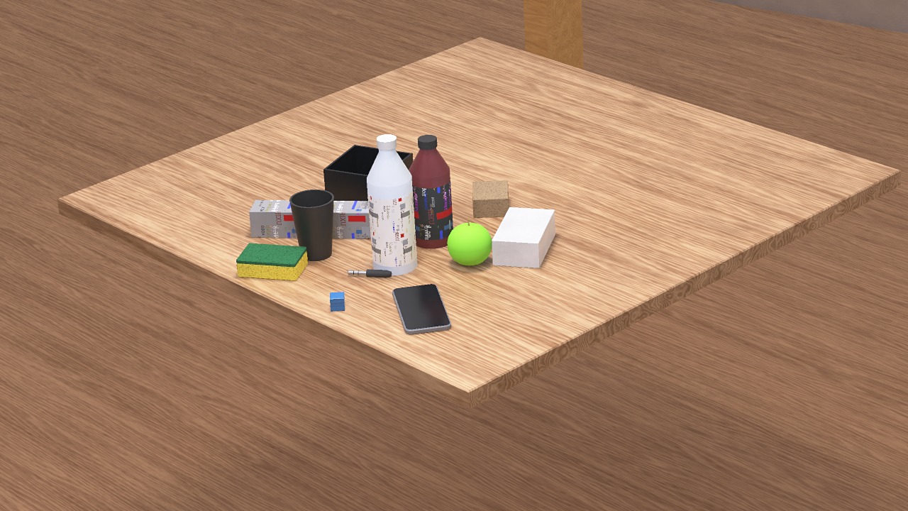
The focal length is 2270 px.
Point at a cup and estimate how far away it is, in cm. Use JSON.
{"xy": [313, 222], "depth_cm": 351.0}
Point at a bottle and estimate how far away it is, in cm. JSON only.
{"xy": [431, 195], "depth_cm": 352.6}
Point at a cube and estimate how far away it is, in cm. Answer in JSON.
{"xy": [337, 301], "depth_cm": 338.2}
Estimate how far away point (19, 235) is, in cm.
584.0
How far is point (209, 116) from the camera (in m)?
6.51
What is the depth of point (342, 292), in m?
3.40
